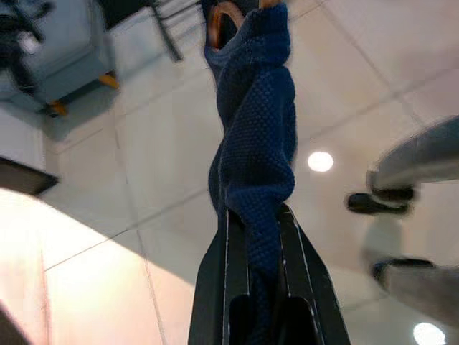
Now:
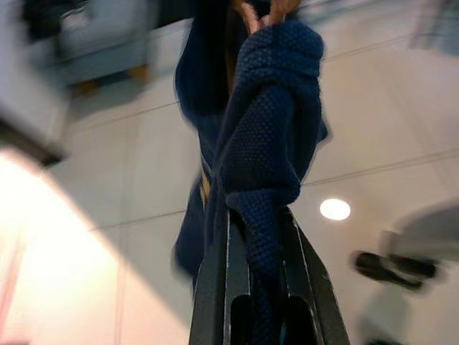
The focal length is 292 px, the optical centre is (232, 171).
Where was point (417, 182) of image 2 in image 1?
[385, 121]
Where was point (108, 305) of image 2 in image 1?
[143, 300]
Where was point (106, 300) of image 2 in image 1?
[139, 297]
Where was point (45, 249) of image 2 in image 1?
[67, 268]
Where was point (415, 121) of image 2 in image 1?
[372, 66]
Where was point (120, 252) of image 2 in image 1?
[139, 252]
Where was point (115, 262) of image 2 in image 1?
[137, 262]
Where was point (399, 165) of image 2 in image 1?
[366, 109]
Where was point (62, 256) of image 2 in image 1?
[85, 270]
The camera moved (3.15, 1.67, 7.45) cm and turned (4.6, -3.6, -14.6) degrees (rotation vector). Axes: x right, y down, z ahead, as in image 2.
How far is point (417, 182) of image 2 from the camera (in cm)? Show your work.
Same point in image 1: (385, 121)
Lens distortion: small
Corrected for the turn = (385, 121) rotated by (-4.6, 3.6, 14.6) degrees = (413, 187)
Parallax in y = 187 - 182 = 5 px, too small to triangulate
Depth ≈ 90.0 cm
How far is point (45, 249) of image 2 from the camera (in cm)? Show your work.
Same point in image 1: (67, 268)
Lens distortion: small
Corrected for the turn = (67, 268) rotated by (-4.6, 3.6, 14.6) degrees = (65, 248)
Parallax in x = 65 - 45 = 20 px
Pixels from centre = 65 - 232 = -167 px
Depth = (focal length × move right - pixels from centre × move ahead) / parallax = (292 × 3.15 - (-167) × 7.45) / 20 = (919.8 - (-1244.15)) / 20 = 2163.95 / 20 = 108.2 cm
